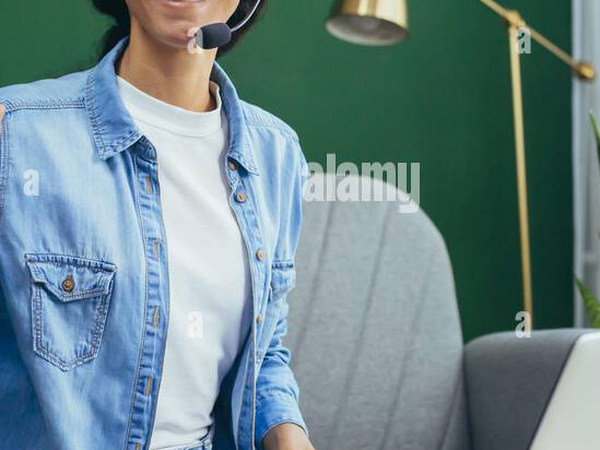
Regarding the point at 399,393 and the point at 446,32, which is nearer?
the point at 399,393

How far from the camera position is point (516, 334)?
7.00 ft

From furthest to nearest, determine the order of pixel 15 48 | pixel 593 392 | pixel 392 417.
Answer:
pixel 15 48 > pixel 392 417 > pixel 593 392

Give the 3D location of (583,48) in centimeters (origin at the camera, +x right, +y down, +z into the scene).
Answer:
(79, -49, 318)

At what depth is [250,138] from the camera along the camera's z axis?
57.2 inches

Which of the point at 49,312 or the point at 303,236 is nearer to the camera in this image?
the point at 49,312

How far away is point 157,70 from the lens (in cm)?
138

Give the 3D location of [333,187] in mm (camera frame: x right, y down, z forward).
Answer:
(70, -77, 2362)

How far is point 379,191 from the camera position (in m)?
2.40

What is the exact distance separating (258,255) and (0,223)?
295 millimetres

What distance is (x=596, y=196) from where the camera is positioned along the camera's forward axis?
10.2 feet

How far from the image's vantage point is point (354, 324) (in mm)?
2217

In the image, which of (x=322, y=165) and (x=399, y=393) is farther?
(x=322, y=165)

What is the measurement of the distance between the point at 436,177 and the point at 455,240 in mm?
185

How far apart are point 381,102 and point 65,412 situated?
2055 millimetres

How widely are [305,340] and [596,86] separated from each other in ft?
4.36

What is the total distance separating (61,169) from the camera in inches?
49.4

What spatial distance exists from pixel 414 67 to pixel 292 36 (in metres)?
0.35

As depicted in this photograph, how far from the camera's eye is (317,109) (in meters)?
3.07

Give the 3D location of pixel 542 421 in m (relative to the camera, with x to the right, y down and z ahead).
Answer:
(0.14, 0.11, 0.65)

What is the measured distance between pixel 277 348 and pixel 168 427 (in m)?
0.24

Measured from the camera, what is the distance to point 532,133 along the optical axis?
10.6 ft

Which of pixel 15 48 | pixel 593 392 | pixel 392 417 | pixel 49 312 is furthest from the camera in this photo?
pixel 15 48
